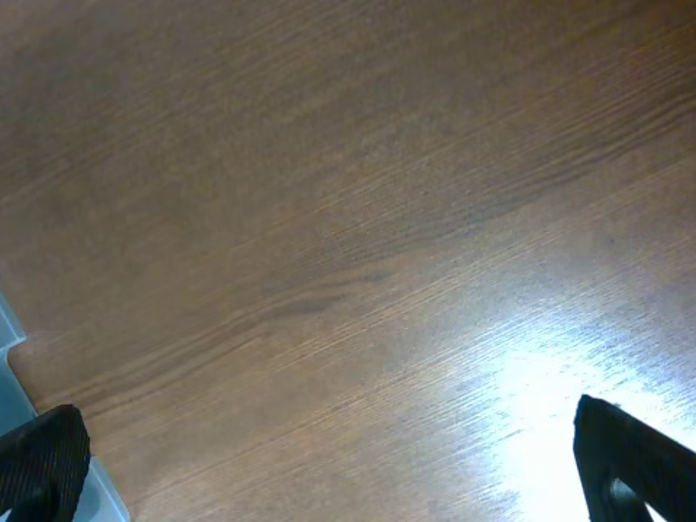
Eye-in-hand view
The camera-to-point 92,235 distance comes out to thirty-four centimetres.
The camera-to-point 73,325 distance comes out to thirty-four centimetres.
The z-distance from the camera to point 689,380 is thirty-eight centimetres.
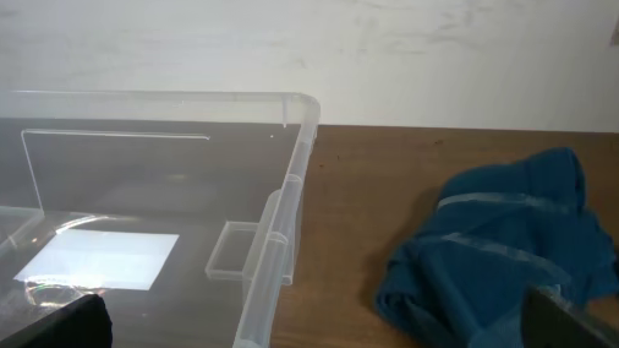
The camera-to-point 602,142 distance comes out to fifty-seven centimetres.
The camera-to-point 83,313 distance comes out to eight centimetres.
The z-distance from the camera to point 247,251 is thirty-seven centimetres.
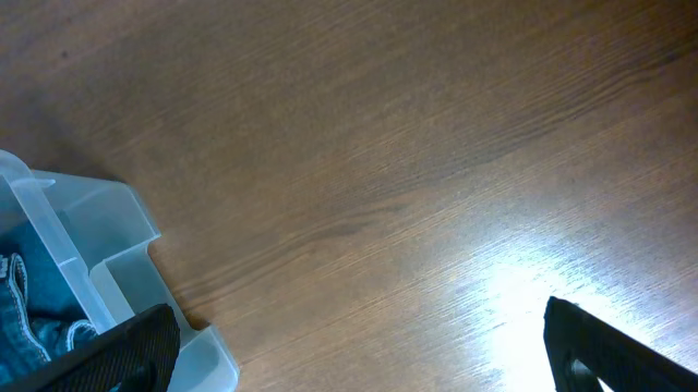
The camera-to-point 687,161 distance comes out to thirty-five centimetres.
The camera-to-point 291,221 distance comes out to thirty-five centimetres.
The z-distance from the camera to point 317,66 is thirty-five centimetres.
